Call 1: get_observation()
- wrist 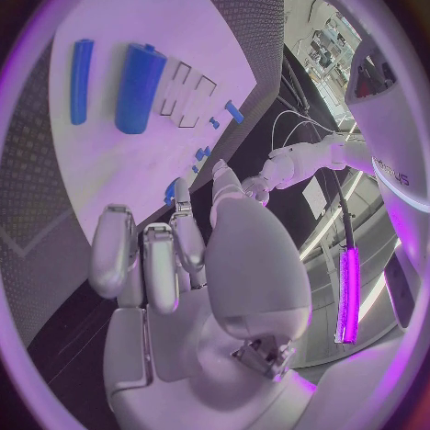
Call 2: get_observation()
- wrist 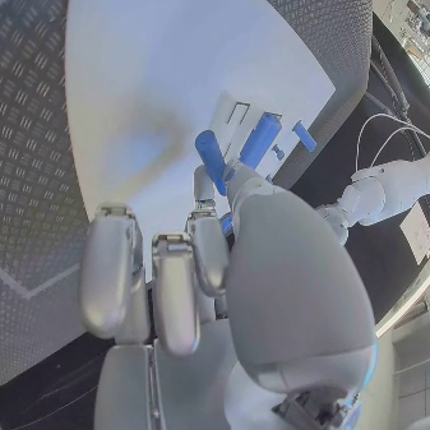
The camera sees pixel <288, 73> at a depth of 15.0 cm.
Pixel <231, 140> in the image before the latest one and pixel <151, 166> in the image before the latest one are 41.7 cm apart.
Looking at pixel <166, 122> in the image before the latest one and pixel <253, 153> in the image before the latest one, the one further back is pixel <253, 153> in the image before the latest one.
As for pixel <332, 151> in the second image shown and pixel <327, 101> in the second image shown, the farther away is pixel <332, 151> in the second image shown.
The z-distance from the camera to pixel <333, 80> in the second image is 21.8 cm.
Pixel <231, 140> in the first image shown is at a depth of 51.1 cm.
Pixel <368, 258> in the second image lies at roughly 77.9 cm from the camera.
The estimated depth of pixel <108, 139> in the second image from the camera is 9.6 cm.
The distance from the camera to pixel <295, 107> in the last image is 21.0 cm.
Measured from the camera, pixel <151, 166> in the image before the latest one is 19.1 cm away.
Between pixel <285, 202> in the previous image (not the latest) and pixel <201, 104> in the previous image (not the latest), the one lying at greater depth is pixel <285, 202> in the previous image (not the latest).
